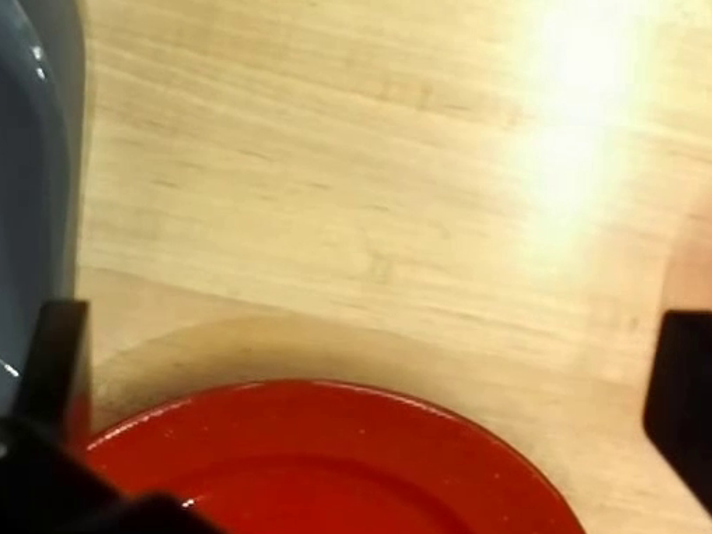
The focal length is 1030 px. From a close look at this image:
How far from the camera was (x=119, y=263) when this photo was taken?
35.9 centimetres

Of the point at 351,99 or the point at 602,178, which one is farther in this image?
the point at 602,178

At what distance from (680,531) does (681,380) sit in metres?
0.309

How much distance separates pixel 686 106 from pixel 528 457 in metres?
0.145

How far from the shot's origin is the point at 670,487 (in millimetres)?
438

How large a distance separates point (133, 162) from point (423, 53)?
10.7 cm

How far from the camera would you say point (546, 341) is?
405mm

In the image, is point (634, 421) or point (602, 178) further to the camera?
point (634, 421)

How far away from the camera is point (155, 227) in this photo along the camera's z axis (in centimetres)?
35.8

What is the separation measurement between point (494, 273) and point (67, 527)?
1.018 ft

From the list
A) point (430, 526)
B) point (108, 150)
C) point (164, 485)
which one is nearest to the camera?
point (108, 150)

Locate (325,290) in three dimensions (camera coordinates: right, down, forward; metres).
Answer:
(-0.012, 0.008, 0.379)

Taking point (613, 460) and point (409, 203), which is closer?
point (409, 203)

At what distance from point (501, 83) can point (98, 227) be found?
0.491ft

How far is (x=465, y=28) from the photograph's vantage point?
35.9 cm

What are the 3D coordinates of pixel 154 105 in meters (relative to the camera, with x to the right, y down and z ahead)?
(-0.069, -0.056, 0.345)

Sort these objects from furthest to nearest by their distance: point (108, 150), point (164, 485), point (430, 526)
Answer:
point (430, 526) > point (164, 485) > point (108, 150)

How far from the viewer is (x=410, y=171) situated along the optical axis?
1.218 feet

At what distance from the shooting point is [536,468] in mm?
402

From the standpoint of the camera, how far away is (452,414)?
1.260 feet

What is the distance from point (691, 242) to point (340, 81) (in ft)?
0.481

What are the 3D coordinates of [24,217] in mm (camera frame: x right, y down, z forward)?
(-113, -17, 338)

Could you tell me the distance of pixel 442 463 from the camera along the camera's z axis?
0.394 m
